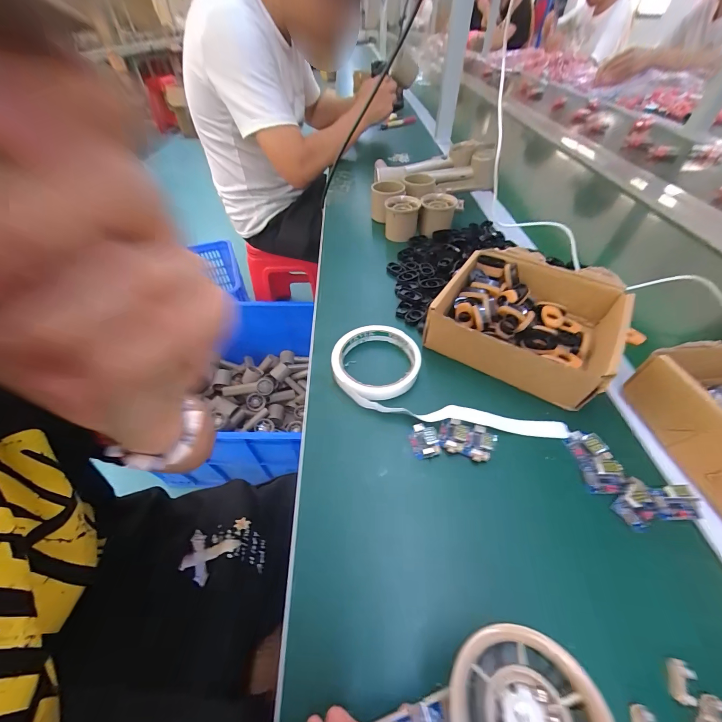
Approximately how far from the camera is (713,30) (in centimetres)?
108.5

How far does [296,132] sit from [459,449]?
718 millimetres

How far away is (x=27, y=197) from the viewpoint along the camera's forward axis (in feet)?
0.24

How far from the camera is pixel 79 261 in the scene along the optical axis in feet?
0.28

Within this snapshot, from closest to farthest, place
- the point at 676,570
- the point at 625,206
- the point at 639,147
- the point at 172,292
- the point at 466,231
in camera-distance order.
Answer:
1. the point at 172,292
2. the point at 676,570
3. the point at 466,231
4. the point at 639,147
5. the point at 625,206

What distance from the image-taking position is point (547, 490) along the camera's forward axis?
0.814 ft

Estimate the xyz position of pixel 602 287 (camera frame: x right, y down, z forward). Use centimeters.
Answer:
(26.1, -7.9, 33.2)

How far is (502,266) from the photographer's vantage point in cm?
37.1

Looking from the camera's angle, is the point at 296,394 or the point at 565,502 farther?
the point at 296,394

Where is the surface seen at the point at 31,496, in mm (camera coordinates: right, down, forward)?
(-216, 89, 201)

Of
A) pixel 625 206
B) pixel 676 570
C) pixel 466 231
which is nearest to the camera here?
pixel 676 570

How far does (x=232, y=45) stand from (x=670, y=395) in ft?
2.81

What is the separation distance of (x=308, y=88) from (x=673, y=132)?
102.4 cm

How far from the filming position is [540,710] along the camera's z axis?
0.13 meters

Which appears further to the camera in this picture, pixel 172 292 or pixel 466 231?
pixel 466 231

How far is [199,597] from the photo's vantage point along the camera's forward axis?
40.9 cm

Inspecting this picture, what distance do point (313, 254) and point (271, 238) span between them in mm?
139

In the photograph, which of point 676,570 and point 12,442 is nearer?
point 12,442

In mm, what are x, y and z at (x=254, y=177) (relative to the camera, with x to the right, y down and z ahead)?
(-286, -495, 827)

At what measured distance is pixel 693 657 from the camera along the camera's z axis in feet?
0.59

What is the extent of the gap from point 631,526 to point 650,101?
145.3 centimetres

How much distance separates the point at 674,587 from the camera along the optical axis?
204mm

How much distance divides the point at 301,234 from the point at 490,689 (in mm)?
982
